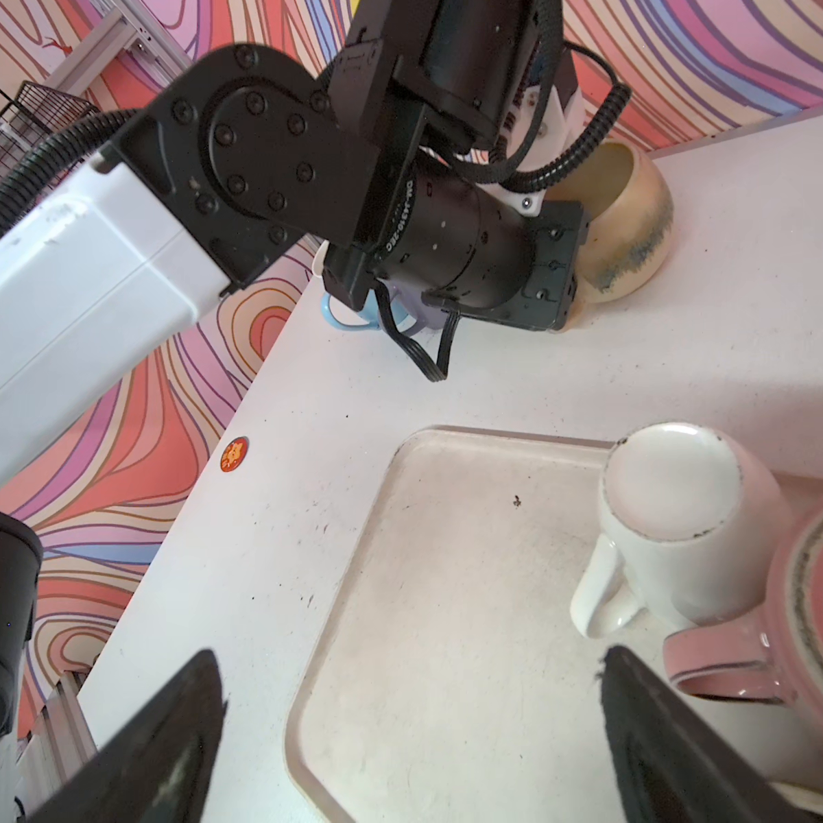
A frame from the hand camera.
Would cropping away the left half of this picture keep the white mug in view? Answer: yes
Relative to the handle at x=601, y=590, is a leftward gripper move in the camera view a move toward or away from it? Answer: away from
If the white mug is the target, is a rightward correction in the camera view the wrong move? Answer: no
